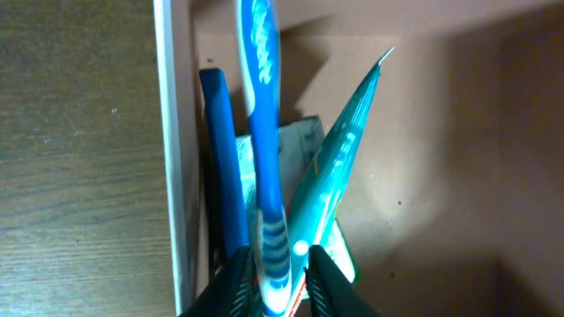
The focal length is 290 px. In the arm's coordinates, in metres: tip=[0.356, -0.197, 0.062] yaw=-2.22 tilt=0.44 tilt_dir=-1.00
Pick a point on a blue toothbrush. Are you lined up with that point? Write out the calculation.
Blue toothbrush: at (212, 77)
Going straight down, the gripper lands at: (261, 211)
Gap right in the image ~ -0.024 m
Gap up in the image ~ 0.067 m
Image right, in the arm's axes = (cos(yaw), sin(yaw)) = (cos(-2.22), sin(-2.22)) = (-0.605, -0.797)
Image up, in the arm's axes = (-sin(yaw), cos(yaw)) = (0.797, -0.605)
Move = gap right * image right + gap up * image up = -0.024 * (-0.605, -0.797) + 0.067 * (0.797, -0.605) = (0.068, -0.021) m
Target = tip + move = (0.356, -0.197) + (0.068, -0.021) = (0.424, -0.218) m
Distance to move = sqrt(0.068**2 + (-0.021)**2) = 0.071 m
Lined up (within 0.02 m)? 0.071 >= 0.02, so no
